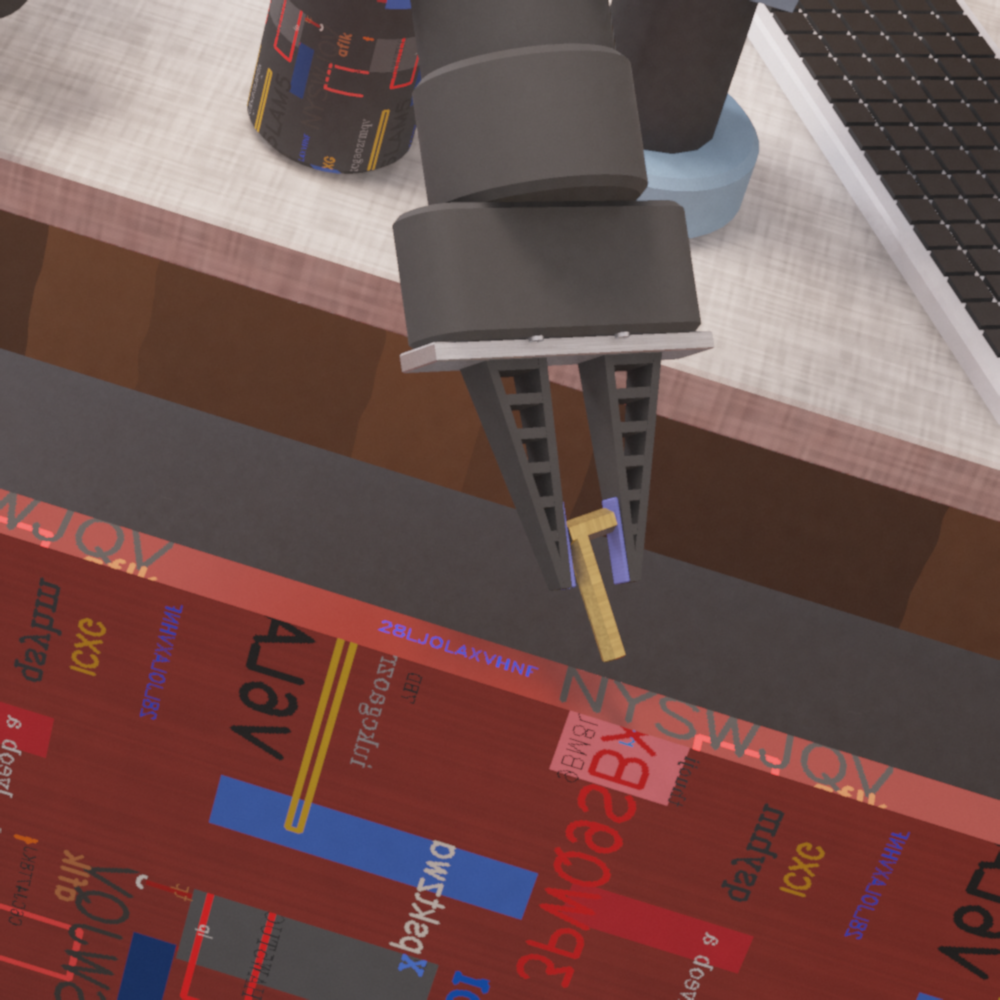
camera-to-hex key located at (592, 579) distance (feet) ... 3
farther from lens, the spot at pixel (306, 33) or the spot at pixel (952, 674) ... spot at pixel (952, 674)
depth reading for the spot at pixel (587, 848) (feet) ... 3
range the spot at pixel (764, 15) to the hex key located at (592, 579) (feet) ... 2
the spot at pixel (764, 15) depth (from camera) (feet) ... 5
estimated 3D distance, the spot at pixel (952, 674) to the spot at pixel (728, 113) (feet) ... 3
